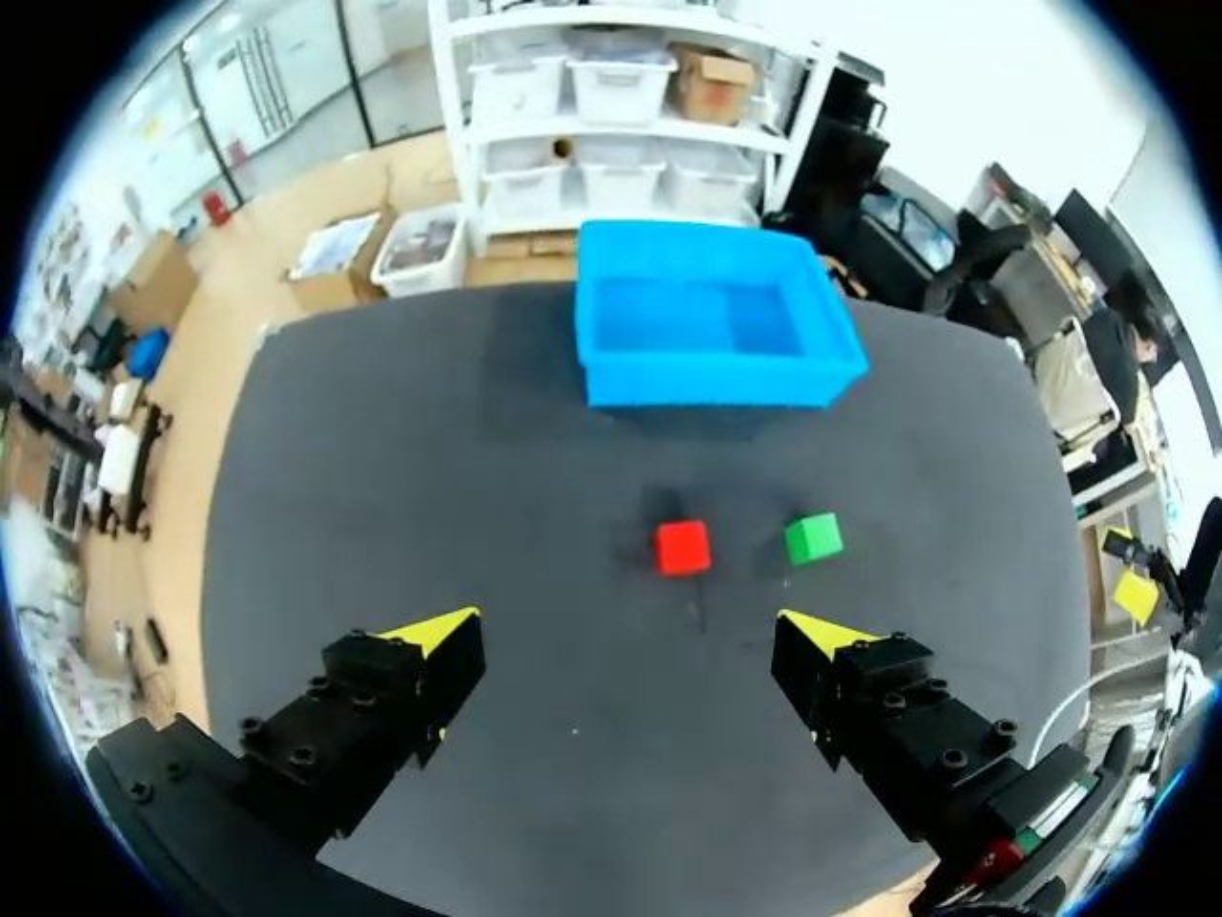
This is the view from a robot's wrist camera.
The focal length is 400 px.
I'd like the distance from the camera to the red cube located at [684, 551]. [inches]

I'd estimate 10.1in.

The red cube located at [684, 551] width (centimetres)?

Somewhere near 3.7cm.

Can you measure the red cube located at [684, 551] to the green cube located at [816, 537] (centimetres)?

~10.0cm

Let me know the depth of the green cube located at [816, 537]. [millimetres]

Approximately 267mm.

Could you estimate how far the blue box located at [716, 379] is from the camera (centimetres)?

29.2cm or so.

